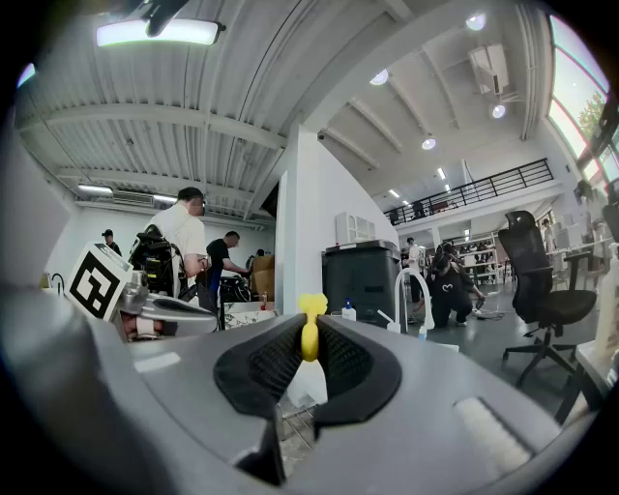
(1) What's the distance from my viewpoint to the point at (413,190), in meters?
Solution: The camera is 4.951m from the point at (413,190).
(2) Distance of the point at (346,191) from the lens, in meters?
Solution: It's roughly 2.934m from the lens.
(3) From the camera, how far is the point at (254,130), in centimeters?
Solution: Roughly 144.7cm from the viewpoint.
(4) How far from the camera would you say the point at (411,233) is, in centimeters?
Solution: I'd estimate 470.3cm.
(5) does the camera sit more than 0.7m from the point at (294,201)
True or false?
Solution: True
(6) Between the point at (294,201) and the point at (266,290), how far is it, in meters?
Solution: Approximately 1.348m.
